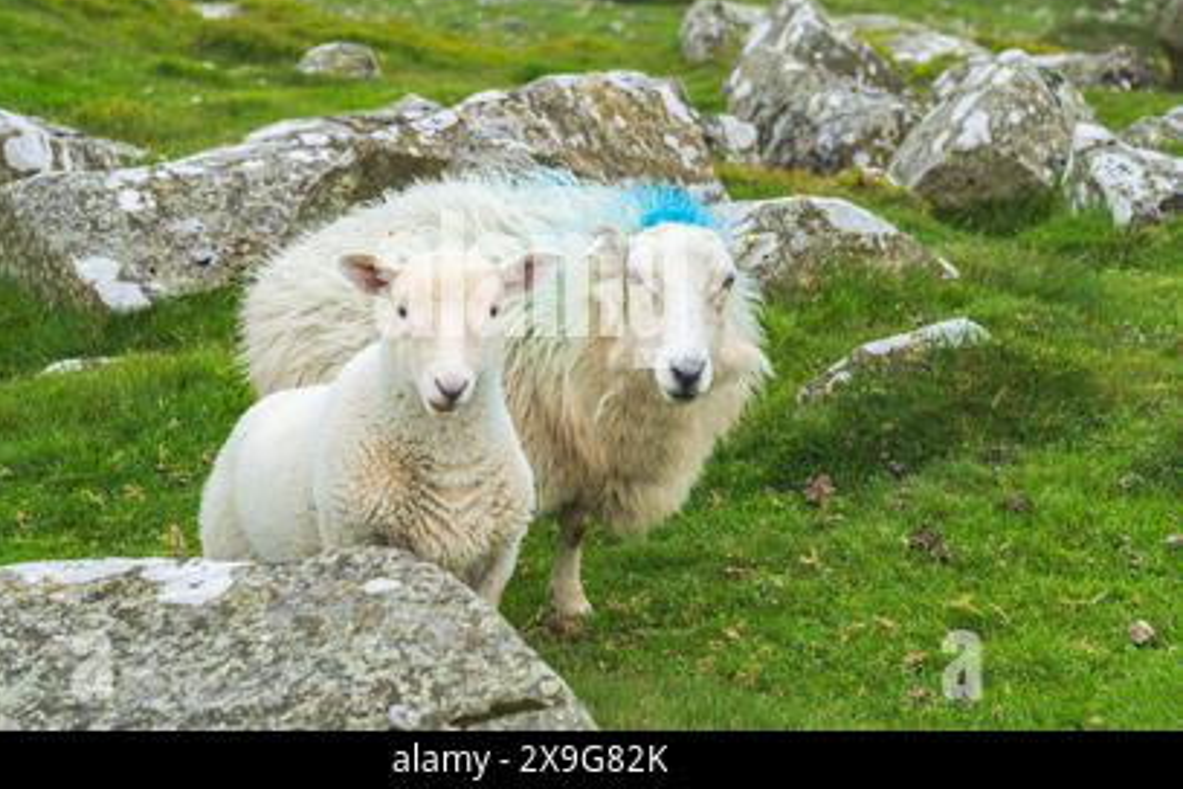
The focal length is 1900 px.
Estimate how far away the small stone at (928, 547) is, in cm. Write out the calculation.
Edge pixels: (906, 537), (951, 558)
Real span ≈ 28.9 cm
Span in pixels = √((951 - 906)² + (558 - 537)²) = 50 px
Distance = focal length × real span / span in pixels = 1900 × 28.9 / 50 = 1098.2 cm
